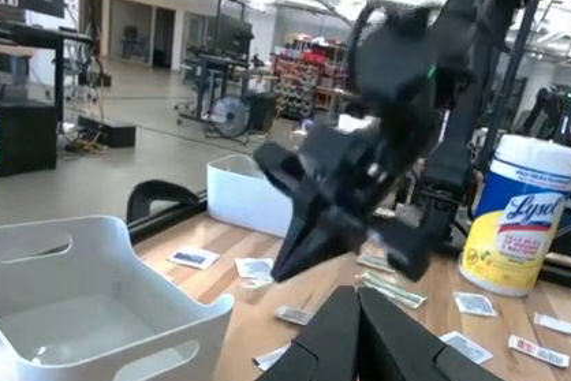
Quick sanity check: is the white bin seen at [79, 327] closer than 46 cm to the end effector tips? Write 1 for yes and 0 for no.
1
